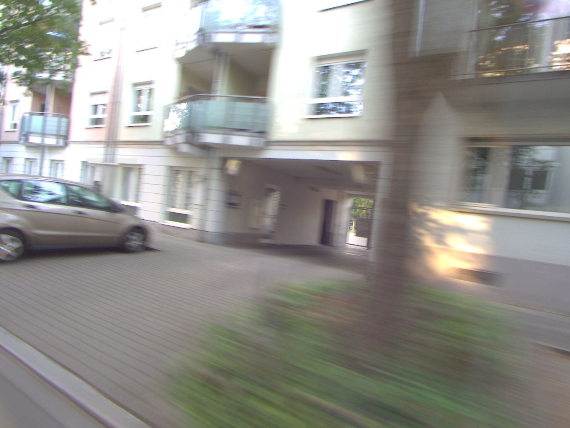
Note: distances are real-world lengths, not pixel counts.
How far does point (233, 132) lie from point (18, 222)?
5.52 m

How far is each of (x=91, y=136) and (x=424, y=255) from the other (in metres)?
16.5

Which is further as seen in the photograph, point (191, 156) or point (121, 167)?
point (121, 167)

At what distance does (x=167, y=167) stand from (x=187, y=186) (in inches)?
43.4

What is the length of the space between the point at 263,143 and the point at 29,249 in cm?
596

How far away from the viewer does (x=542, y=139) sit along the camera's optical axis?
1596 millimetres

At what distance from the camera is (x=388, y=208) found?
2145mm

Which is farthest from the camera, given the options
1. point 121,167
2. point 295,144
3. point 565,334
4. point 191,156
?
point 121,167

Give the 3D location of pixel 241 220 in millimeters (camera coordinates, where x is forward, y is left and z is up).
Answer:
(12602, 1563, -238)

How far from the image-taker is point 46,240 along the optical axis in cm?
697

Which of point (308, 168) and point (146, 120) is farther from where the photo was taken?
point (146, 120)

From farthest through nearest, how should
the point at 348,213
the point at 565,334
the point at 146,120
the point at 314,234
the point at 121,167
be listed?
1. the point at 348,213
2. the point at 314,234
3. the point at 146,120
4. the point at 121,167
5. the point at 565,334

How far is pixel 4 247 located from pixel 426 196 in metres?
7.33

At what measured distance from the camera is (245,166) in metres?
12.5

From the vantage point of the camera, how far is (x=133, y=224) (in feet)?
27.8

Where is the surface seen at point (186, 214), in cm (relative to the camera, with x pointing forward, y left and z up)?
(1211, 335, -3)

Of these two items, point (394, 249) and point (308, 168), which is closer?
point (394, 249)

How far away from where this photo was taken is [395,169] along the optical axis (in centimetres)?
214

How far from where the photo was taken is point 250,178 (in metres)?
12.9

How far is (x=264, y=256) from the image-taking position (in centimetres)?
993

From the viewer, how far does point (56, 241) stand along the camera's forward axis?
23.5 ft

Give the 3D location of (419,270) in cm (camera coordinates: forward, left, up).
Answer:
(209, -81, -33)

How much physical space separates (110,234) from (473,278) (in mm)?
7905
